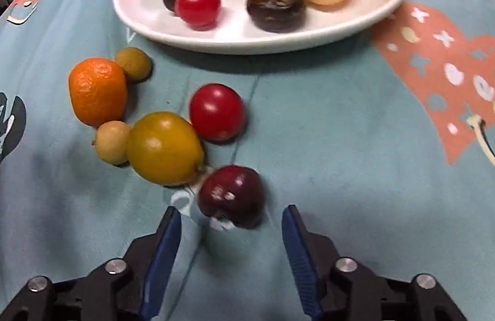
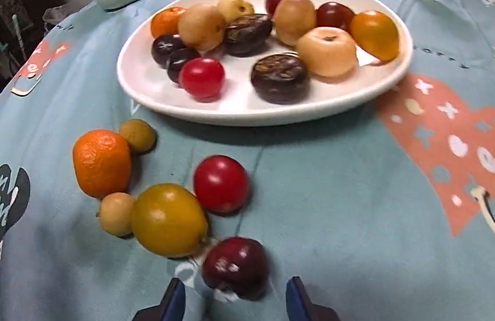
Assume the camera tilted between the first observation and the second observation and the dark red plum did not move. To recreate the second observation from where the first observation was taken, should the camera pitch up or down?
up
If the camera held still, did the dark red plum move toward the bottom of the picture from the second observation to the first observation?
no
